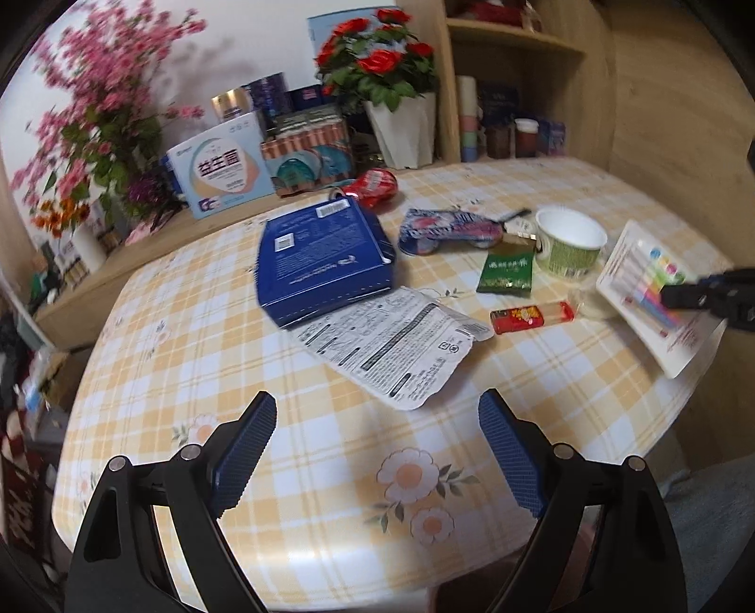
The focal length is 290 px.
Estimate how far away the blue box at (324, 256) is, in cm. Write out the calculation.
True size ≈ 14.0 cm
Endpoints: (256, 281), (385, 235)
Apparent size = sqrt((385 - 256)^2 + (281 - 235)^2) = 137 px
Depth = focal length * true size / apparent size = 290 * 14.0 / 137 = 29.6 cm
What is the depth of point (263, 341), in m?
0.273
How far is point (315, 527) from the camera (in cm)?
14.7
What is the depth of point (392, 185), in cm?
40.9
